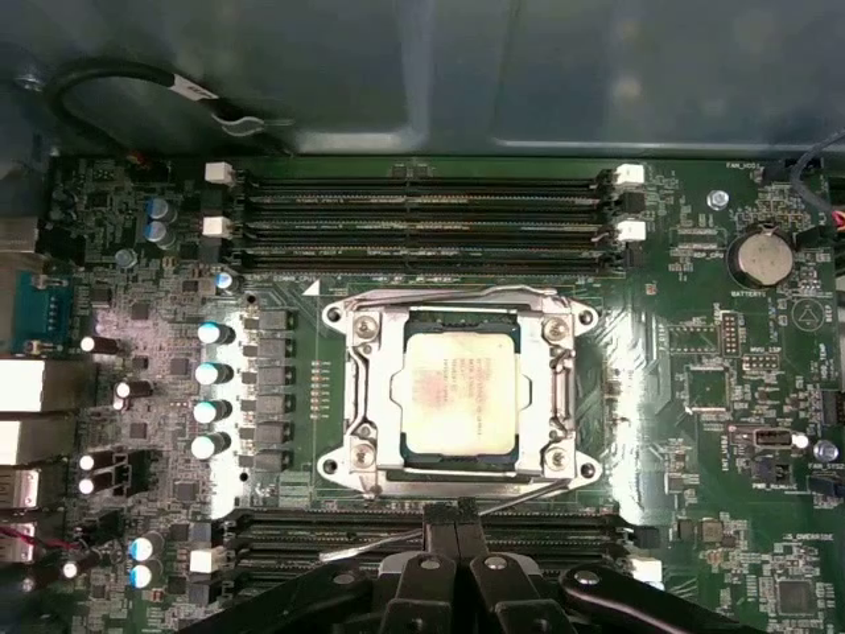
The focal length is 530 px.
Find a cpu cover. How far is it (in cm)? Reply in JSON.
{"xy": [371, 398], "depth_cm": 18.9}
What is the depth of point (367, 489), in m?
0.189
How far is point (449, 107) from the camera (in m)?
0.172
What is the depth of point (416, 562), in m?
0.110
